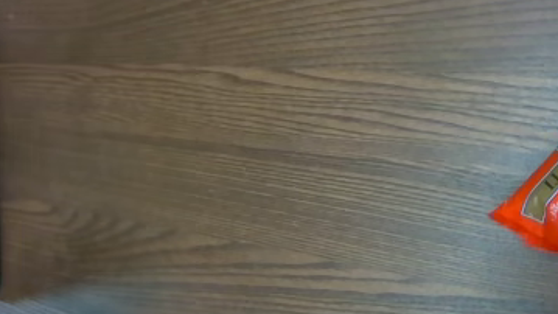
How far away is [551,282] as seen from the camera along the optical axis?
0.34 meters

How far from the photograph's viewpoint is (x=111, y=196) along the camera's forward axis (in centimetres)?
56.9

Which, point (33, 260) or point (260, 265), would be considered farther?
point (33, 260)

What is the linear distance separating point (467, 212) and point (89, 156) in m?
0.41

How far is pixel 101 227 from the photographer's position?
1.887ft

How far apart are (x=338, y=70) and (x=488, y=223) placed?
0.18 m

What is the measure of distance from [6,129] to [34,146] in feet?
0.19

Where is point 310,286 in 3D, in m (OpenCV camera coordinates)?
(0.028, 0.115, 0.439)

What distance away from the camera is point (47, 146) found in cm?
62.5

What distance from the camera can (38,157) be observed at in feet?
2.08

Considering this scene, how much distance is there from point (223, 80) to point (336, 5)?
0.13 meters

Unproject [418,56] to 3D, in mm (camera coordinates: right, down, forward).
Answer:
(112, -79, 398)

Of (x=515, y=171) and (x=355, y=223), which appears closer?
(x=515, y=171)

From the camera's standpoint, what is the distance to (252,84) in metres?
0.48

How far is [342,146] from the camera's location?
0.43 metres

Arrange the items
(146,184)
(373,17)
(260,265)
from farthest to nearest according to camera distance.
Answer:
(146,184)
(260,265)
(373,17)

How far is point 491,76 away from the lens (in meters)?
0.37

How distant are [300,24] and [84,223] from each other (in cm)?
33.2

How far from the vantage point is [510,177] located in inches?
14.04

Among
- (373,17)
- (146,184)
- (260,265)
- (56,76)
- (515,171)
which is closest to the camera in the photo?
(515,171)

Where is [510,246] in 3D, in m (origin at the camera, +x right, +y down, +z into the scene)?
(0.172, 0.066, 0.354)

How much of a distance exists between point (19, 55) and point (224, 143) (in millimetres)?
322
